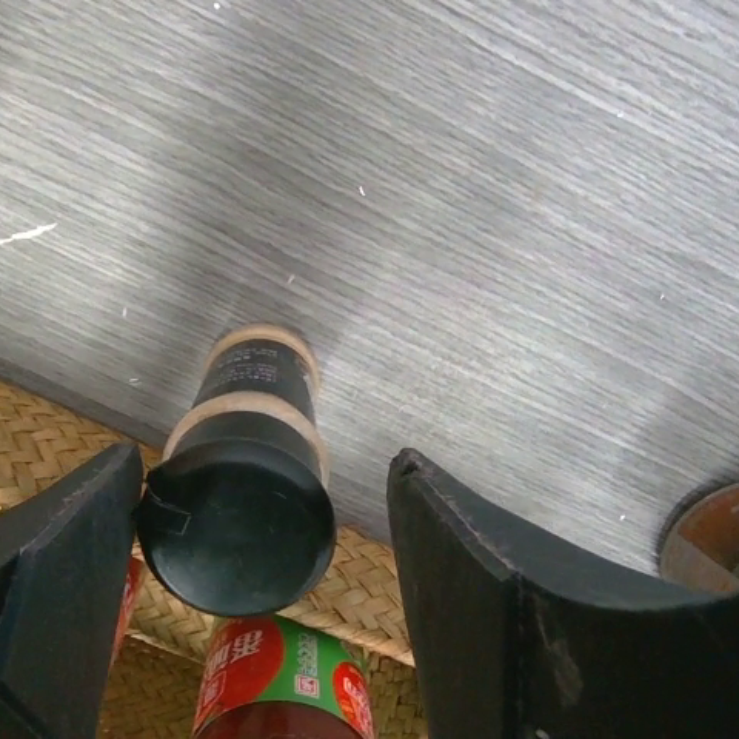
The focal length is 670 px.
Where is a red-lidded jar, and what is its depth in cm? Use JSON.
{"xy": [282, 688], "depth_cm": 17.8}
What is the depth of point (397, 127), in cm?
20.5
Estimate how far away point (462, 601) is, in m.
0.090
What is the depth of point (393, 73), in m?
0.200
